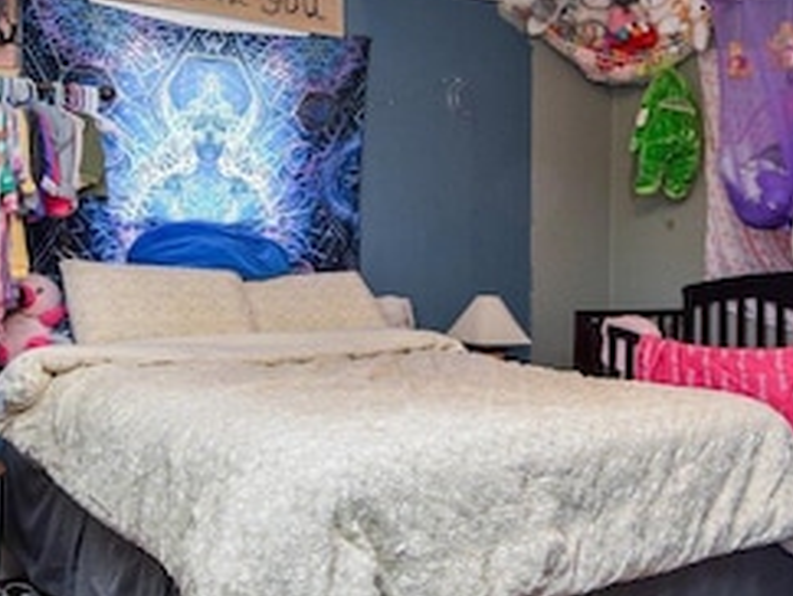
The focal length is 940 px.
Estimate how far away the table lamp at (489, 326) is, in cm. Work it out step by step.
Edges: (448, 333), (527, 333)
Real size ≈ 32.8 cm
Apparent size = 527 − 448 = 79 px
Distance from the camera = focal length × real size ÷ apparent size = 940 × 32.8 ÷ 79 = 390.3 cm
